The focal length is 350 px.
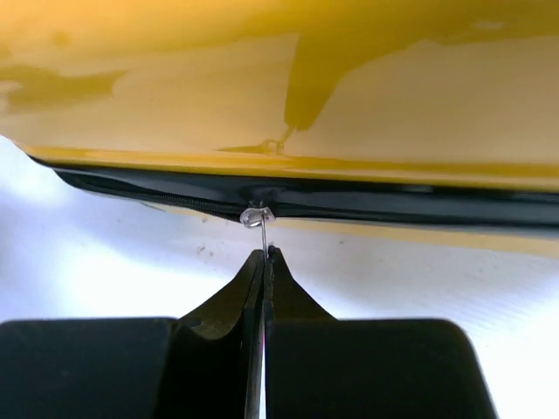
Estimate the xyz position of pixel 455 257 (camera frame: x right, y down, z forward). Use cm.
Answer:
(11.8, 3.1, 23.2)

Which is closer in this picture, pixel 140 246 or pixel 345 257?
pixel 345 257

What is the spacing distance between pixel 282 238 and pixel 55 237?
259mm

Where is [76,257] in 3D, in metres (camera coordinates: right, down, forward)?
(-0.209, 0.046, 0.350)

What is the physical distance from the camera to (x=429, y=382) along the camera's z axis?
3.0 centimetres

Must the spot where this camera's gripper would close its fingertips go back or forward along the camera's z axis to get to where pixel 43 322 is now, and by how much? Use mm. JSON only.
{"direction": "back", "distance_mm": 115}

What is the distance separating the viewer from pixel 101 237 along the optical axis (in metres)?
0.344

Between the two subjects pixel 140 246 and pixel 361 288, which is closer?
pixel 361 288

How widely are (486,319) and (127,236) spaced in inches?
12.06

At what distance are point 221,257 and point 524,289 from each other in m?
0.219

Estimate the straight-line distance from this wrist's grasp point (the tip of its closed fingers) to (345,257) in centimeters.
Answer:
12.2

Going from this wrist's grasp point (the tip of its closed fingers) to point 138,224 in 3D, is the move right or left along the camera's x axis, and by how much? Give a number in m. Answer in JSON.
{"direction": "left", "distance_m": 0.133}

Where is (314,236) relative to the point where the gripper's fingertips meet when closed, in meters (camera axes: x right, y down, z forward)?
(0.031, 0.000, 0.120)

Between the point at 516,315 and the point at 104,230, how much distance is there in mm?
354

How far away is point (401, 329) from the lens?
33mm

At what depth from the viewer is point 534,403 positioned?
200mm

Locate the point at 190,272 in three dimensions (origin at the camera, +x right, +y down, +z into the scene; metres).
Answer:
(-0.079, 0.053, 0.300)

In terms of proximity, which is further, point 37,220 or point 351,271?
point 37,220

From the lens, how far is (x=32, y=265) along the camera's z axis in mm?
368

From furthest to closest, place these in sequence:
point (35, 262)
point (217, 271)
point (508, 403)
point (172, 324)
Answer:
point (35, 262) → point (217, 271) → point (508, 403) → point (172, 324)

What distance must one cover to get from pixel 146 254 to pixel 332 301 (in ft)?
0.587

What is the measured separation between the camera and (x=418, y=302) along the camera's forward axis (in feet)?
0.765

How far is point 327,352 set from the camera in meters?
0.032

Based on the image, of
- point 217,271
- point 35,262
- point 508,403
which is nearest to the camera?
point 508,403

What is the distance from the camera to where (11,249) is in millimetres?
385

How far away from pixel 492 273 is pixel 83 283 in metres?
0.354

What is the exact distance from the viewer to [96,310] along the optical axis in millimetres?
325
